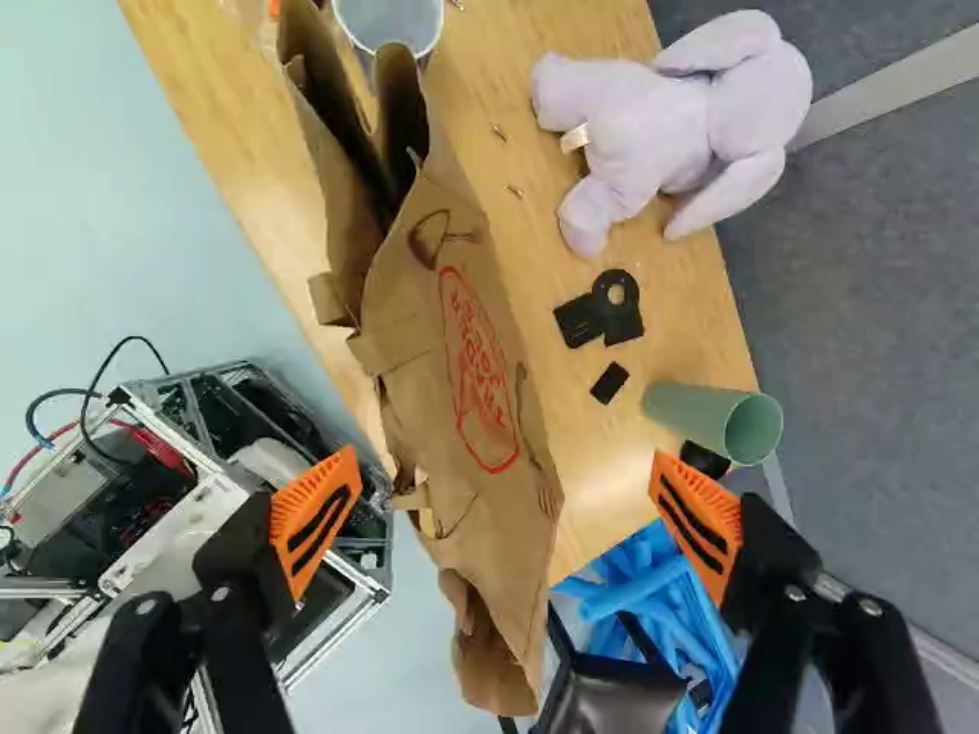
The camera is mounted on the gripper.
Operator: Which side of the image has the pale purple plush toy in it, right or left?
Robot: right
Operator: Does the right half of the photo contain more or less of the pale purple plush toy than the left half?
Robot: more
Operator: If the image is revealed gradually from the bottom up, which of the green cup or the pale purple plush toy appears first?
Robot: the green cup
Operator: If detections are sorted by top-left-origin y in descending order, which comes first, the green cup or the pale purple plush toy?
Robot: the green cup
